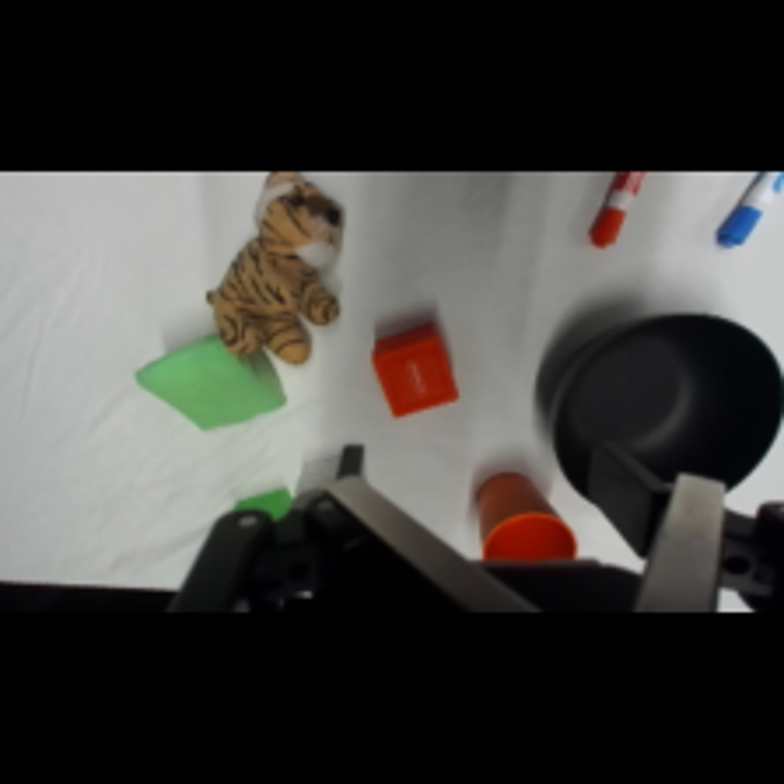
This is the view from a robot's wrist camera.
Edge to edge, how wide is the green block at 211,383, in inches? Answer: 3.6 in
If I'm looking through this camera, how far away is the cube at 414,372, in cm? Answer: 33.8 cm
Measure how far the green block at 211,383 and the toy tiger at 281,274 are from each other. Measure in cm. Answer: 11.1 cm
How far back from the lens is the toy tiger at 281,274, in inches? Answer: 12.0 in
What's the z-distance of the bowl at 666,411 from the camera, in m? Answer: 0.391 m
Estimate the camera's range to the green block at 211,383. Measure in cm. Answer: 34.7 cm
